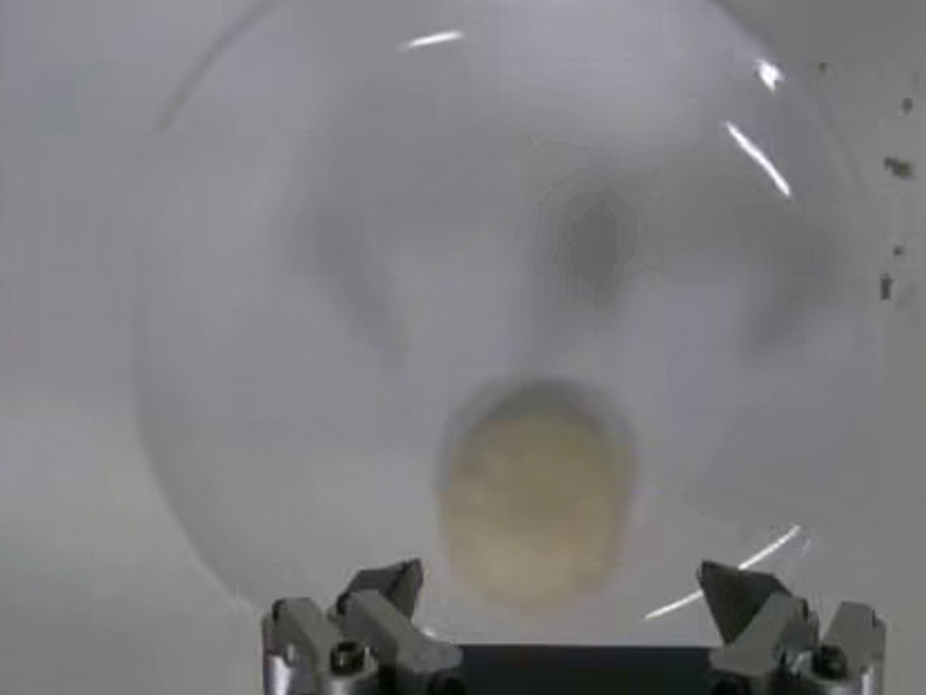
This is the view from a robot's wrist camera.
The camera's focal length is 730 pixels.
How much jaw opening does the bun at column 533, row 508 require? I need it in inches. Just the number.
3.2
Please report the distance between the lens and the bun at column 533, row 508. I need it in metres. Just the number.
0.325
